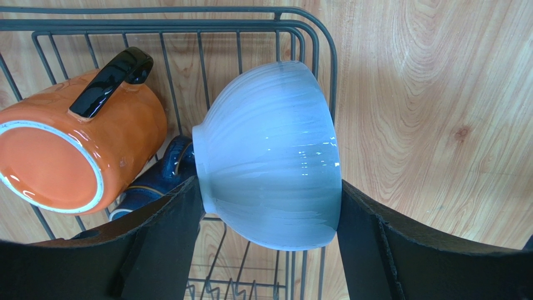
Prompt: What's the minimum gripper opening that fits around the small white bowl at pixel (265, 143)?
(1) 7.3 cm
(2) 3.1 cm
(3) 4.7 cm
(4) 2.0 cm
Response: (1)

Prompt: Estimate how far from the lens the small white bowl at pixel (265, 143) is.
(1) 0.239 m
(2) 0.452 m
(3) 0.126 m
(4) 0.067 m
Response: (3)

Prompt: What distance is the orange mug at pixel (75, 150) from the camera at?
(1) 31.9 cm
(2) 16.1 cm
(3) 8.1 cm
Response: (2)

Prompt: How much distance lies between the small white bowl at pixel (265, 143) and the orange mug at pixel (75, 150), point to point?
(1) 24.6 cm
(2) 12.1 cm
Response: (2)

